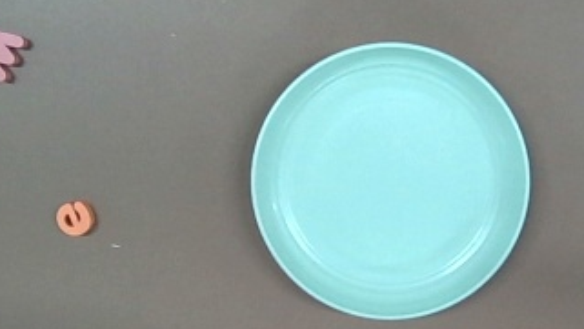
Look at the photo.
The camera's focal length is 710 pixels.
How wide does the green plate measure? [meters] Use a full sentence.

The physical width of the green plate comes out to 0.198 m.

